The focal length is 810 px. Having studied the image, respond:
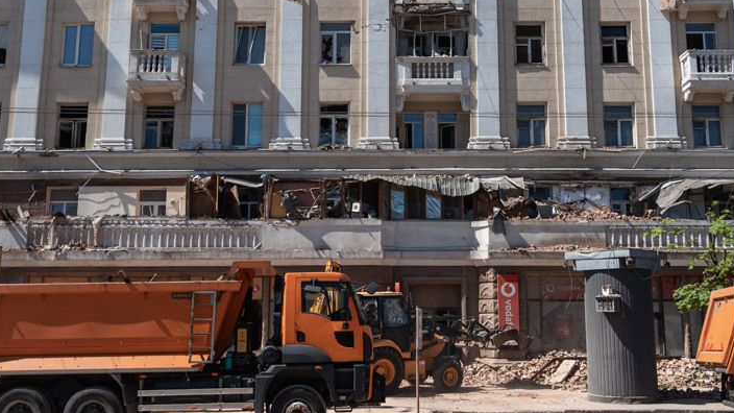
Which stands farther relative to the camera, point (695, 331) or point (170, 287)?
point (695, 331)

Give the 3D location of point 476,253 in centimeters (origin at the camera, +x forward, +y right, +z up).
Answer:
(2813, 386, -166)

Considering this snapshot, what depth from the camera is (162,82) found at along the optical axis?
3112 cm

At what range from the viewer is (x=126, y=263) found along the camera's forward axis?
27729 mm

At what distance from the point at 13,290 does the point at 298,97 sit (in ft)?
59.4

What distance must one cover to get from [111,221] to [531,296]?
48.2ft

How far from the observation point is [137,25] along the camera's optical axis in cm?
3255

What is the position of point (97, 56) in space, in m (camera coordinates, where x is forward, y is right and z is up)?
(32.25, -10.63, 5.92)

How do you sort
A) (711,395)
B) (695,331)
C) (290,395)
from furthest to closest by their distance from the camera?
(695,331) > (711,395) > (290,395)

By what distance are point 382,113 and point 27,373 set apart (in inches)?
755

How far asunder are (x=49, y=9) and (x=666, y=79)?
2452 centimetres

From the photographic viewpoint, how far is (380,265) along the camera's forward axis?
28132 mm

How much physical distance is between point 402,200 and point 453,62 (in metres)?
5.95

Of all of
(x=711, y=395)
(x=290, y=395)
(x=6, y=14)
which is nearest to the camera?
(x=290, y=395)

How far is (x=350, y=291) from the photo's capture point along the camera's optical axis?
15.4 m

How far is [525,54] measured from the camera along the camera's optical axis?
105 ft

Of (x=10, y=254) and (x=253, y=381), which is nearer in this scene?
(x=253, y=381)

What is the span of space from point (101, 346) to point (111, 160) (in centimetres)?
1723

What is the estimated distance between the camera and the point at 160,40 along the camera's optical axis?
32.7m

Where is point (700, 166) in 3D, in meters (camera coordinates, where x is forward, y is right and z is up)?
(29.91, 12.59, 1.52)

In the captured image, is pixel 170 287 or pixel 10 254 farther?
pixel 10 254

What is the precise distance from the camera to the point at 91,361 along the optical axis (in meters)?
14.7

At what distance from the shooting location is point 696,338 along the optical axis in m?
27.5
